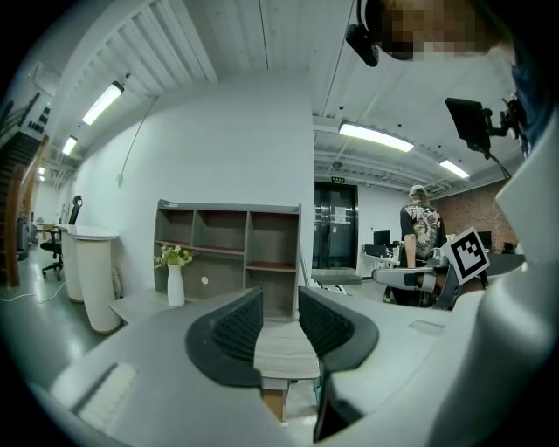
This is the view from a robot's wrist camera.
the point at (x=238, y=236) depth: 29.4 inches
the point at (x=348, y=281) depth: 115.6 inches
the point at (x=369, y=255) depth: 109.9 inches
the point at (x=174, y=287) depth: 21.7 inches
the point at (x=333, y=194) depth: 139.8 inches
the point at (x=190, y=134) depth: 33.4 inches
